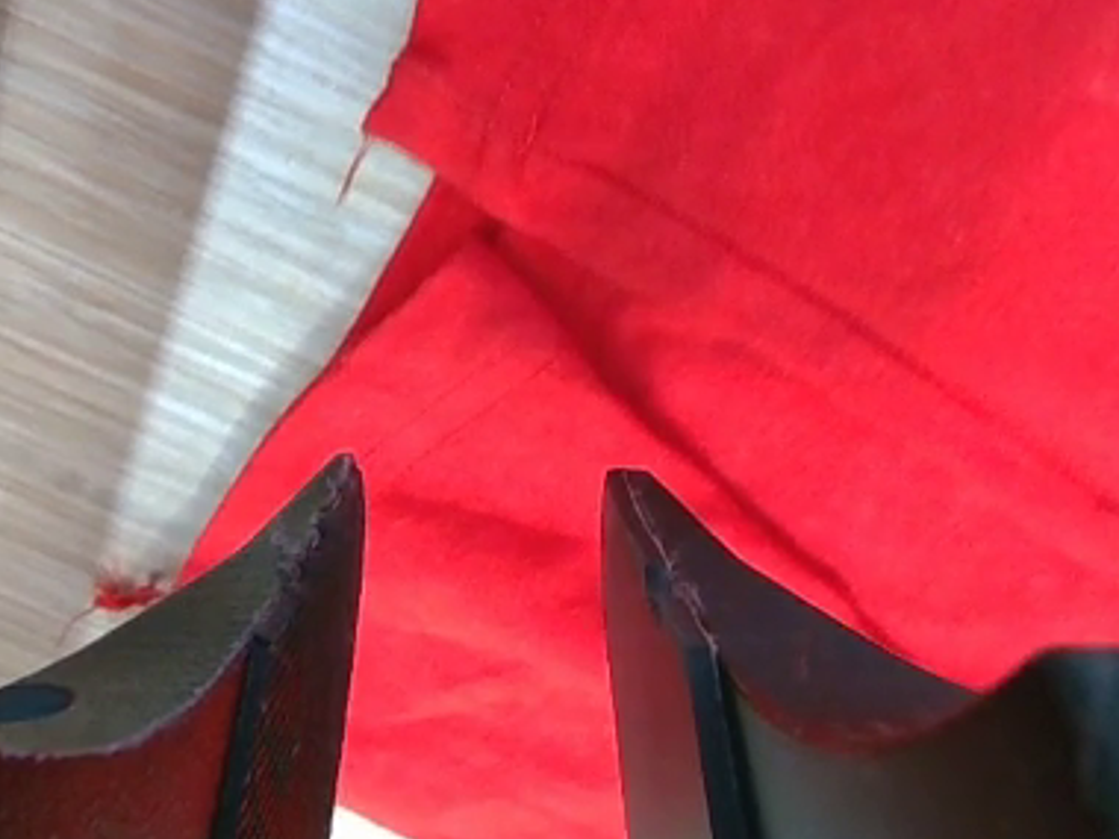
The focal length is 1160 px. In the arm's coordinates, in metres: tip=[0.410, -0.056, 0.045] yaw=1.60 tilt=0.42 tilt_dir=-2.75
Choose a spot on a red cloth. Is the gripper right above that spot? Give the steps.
Red cloth: pixel (920, 83)
Spot straight below the gripper: (517, 401)
Gap right in the image ≈ 0.050 m
Gap up in the image ≈ 0.049 m
Image right, in the arm's axes = (cos(yaw), sin(yaw)) = (cos(1.60), sin(1.60)) = (-0.029, 1.000)
Image up, in the arm's axes = (-sin(yaw), cos(yaw)) = (-1.000, -0.029)
Move = gap right × image right + gap up × image up = 0.050 × (-0.029, 1.000) + 0.049 × (-1.000, -0.029) = (-0.050, 0.049) m
New position = tip + move = (0.410, -0.056) + (-0.050, 0.049) = (0.360, -0.007) m
Length of the move = √((-0.050)² + 0.049²) = 0.070 m
Lined up (within 0.02 m)? 0.070 ≥ 0.02, so no
